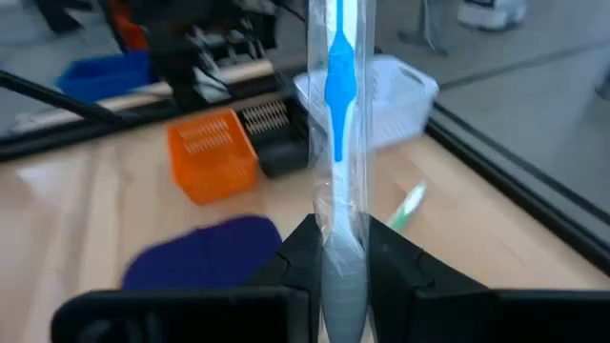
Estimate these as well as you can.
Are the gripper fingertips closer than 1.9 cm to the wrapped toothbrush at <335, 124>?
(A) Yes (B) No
B
